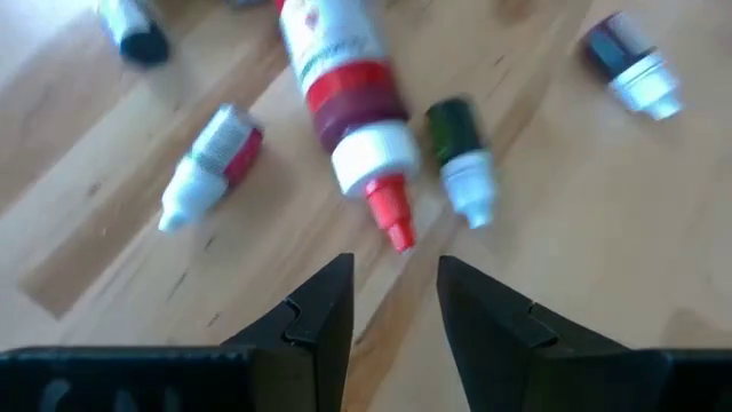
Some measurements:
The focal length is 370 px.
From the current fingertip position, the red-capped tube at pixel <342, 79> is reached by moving 1.9cm left, 5.4cm up and 3.7cm forward.
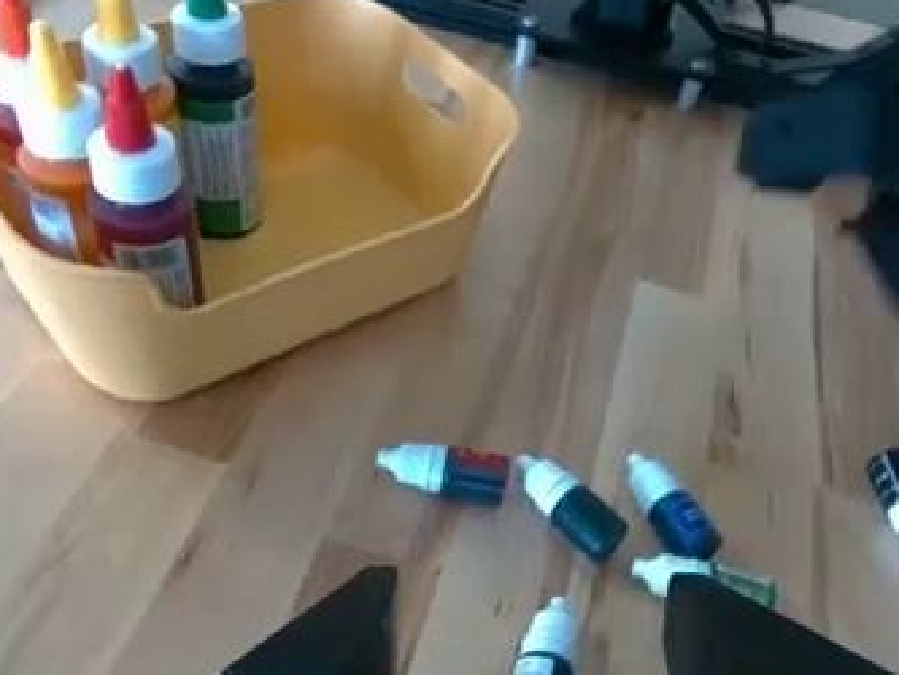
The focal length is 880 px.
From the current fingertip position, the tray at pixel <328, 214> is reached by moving 8.0cm left, 2.4cm up and 34.8cm forward.
